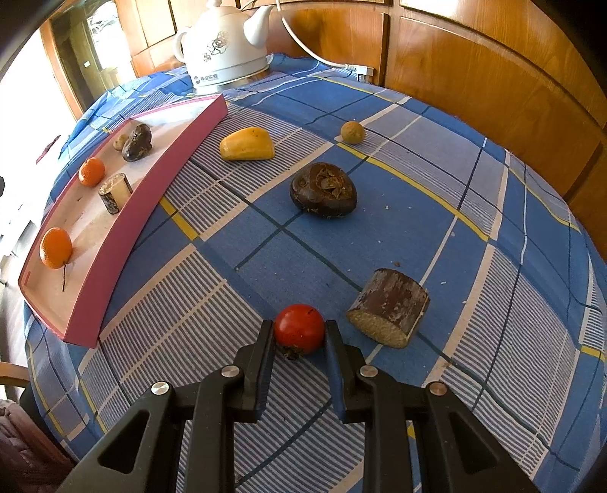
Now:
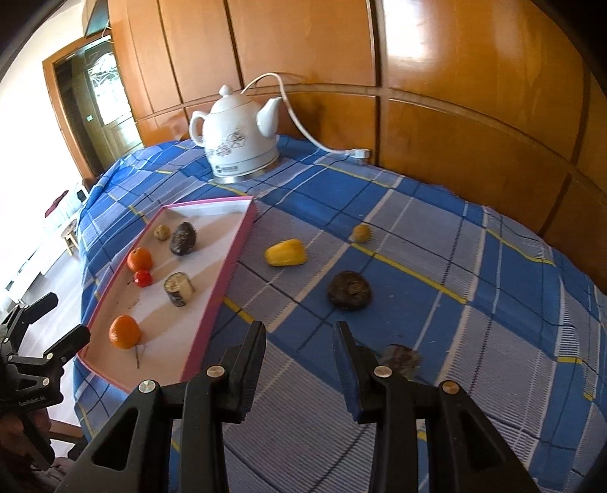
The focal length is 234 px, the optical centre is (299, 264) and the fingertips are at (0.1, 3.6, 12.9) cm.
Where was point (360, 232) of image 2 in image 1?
[349, 127]
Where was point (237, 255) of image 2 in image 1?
[189, 152]
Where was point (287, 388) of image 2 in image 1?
[211, 323]
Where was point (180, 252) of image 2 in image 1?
[130, 156]
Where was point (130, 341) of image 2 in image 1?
[58, 258]
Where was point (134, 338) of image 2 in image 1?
[64, 254]
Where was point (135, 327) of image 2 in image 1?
[66, 242]
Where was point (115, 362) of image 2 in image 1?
[48, 287]
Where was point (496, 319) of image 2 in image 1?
[524, 274]
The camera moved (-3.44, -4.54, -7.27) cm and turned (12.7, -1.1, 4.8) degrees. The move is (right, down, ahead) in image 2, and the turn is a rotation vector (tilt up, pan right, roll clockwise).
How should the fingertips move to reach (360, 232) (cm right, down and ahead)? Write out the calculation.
Match in image 1: (349, 127)
Lens distortion: too large to triangulate
Depth by eye: about 28.4 cm
Right of the camera: about 7.7 cm
Down from the camera: about -4.1 cm
Offset = (right, down, depth) - fingertips = (7.7, -4.1, 28.4) - (0.1, 3.6, 12.9) = (7.6, -7.7, 15.5) cm
Between the fingers? no
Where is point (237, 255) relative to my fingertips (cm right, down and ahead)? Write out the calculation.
Match in image 1: (189, 152)
Lens distortion: too large to triangulate
Depth by eye: about 28.8 cm
Right of the camera: about -7.8 cm
Down from the camera: about -1.2 cm
Offset = (right, down, depth) - fingertips = (-7.8, -1.2, 28.8) - (0.1, 3.6, 12.9) = (-7.9, -4.8, 15.9) cm
Between the fingers? no
